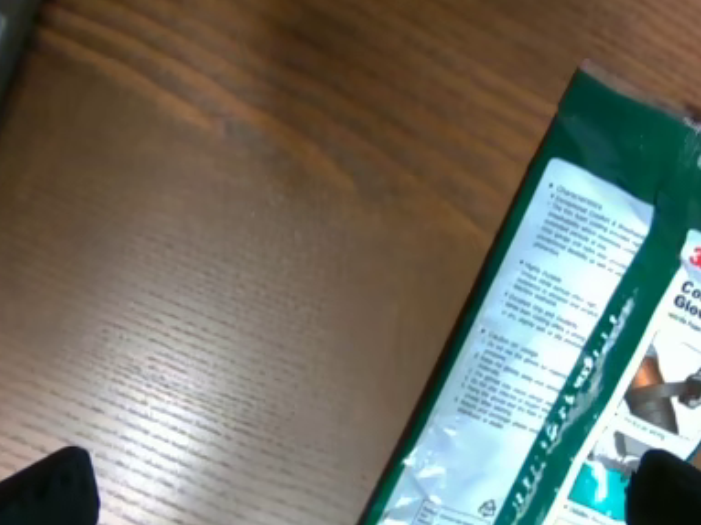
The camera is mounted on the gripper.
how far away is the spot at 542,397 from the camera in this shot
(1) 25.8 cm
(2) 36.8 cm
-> (1)
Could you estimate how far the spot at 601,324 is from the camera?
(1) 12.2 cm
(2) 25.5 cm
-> (2)
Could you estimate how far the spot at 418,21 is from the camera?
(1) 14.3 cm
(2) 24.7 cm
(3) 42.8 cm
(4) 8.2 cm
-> (2)
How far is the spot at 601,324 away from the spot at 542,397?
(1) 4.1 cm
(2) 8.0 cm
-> (1)
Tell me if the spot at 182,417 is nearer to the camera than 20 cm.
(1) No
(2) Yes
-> (1)
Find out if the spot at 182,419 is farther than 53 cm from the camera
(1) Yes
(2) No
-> (2)
